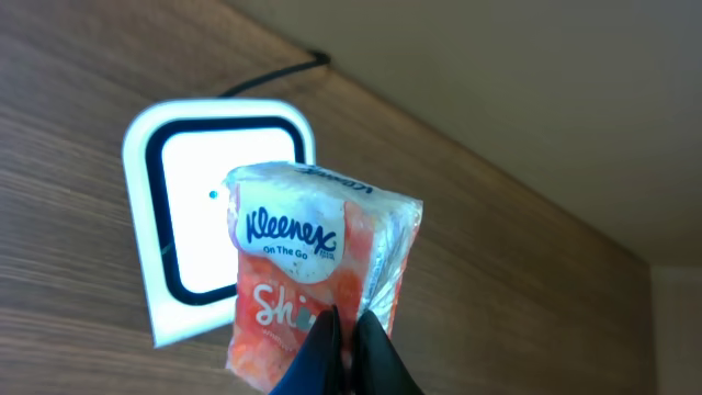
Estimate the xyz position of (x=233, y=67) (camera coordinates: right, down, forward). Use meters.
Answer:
(-0.085, -0.097, 0.264)

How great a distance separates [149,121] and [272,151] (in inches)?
2.16

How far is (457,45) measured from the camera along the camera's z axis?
263 millimetres

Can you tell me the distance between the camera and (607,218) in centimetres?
47.9

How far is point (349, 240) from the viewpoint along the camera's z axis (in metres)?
0.090

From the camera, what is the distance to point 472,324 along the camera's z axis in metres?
0.353

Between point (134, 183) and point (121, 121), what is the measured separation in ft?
0.327

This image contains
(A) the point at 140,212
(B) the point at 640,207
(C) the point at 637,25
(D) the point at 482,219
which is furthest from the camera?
(B) the point at 640,207

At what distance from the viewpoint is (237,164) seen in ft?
0.548

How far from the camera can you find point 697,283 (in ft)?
1.809

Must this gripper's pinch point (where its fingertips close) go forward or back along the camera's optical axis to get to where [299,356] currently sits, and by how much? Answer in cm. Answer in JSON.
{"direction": "back", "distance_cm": 2.7}

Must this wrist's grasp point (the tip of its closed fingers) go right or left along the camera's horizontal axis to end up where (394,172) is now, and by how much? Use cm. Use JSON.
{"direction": "right", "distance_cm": 4.4}

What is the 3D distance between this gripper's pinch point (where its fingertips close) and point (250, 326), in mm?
33

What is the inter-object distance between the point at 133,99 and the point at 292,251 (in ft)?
0.628

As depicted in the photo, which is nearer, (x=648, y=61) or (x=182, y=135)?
(x=182, y=135)

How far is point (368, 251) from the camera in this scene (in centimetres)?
8.7

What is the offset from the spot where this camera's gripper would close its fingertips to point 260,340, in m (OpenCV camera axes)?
(-0.026, 0.009, 0.012)

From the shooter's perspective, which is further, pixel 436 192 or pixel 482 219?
pixel 482 219

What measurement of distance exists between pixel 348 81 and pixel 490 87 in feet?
0.401

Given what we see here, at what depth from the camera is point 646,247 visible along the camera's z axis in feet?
1.758

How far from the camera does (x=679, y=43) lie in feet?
0.735

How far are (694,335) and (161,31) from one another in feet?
2.590

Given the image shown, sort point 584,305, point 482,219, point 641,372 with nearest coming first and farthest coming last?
point 482,219 → point 584,305 → point 641,372

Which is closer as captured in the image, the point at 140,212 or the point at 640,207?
the point at 140,212

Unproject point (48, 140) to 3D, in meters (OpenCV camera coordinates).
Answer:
(-0.168, -0.032, 0.198)

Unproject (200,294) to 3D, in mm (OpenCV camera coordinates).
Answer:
(-69, 46, 165)

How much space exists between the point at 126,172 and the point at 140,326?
10.9 centimetres
